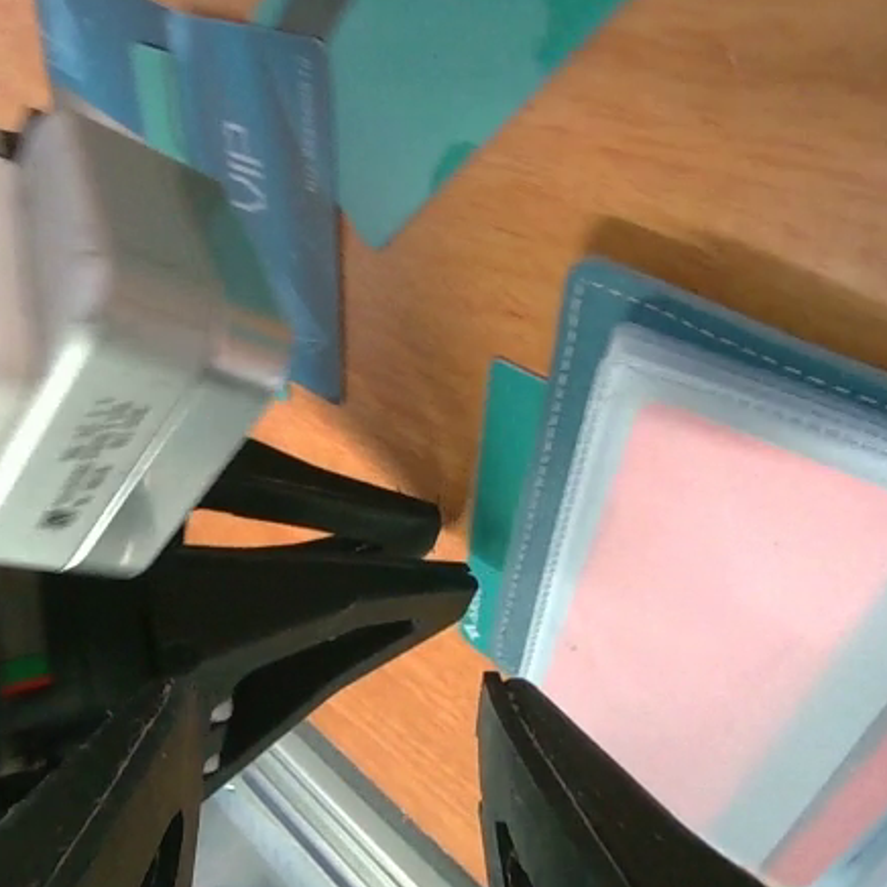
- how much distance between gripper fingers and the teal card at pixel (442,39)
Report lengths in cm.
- 10.7cm
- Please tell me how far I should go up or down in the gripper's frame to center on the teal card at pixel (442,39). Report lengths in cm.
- up 7.4cm
